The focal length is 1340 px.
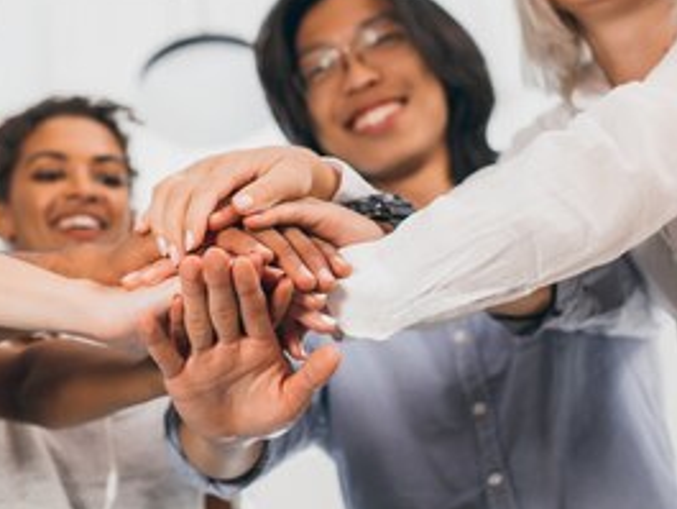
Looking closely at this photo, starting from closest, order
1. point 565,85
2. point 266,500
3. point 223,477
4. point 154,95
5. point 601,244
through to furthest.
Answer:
point 601,244 → point 223,477 → point 565,85 → point 154,95 → point 266,500

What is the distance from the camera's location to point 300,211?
148cm

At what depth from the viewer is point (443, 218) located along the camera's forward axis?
53.6 inches

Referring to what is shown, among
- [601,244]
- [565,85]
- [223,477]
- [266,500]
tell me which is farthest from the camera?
[266,500]

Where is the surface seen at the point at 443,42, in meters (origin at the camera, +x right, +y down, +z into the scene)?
(0.15, -0.32, 2.02)

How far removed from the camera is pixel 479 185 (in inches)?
54.6

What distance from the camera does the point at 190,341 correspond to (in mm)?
1449

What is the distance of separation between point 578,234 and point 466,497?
44cm

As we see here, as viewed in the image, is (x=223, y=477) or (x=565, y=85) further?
(x=565, y=85)

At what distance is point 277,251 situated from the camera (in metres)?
1.45

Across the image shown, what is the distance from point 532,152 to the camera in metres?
1.37

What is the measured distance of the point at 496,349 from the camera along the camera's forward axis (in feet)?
5.69

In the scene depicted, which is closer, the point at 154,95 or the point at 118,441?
the point at 118,441

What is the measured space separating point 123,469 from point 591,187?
32.0 inches

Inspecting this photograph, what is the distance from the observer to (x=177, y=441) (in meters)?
1.60

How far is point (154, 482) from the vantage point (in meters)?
1.83

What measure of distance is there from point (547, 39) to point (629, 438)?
55 cm

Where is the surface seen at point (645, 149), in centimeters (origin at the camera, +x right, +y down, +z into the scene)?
(29, -10, 133)

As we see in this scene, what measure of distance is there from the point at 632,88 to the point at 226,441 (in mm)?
579

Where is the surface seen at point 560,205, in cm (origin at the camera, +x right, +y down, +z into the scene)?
(21, -5, 132)

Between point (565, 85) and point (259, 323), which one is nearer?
point (259, 323)

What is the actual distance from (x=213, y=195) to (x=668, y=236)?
20.1 inches

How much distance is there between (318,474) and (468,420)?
489 cm
